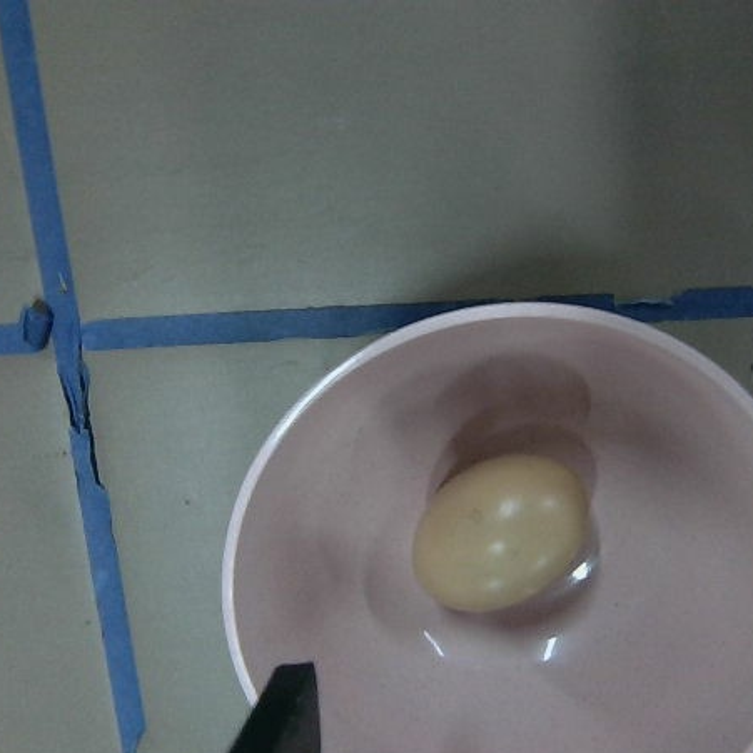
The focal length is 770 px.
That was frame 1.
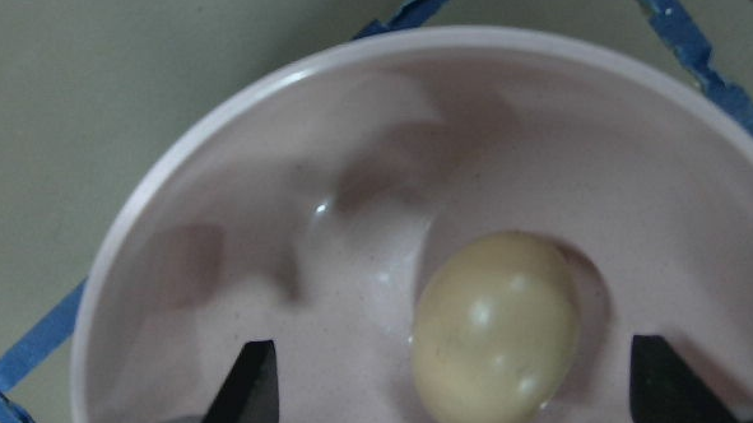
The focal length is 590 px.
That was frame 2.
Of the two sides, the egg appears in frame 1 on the right.
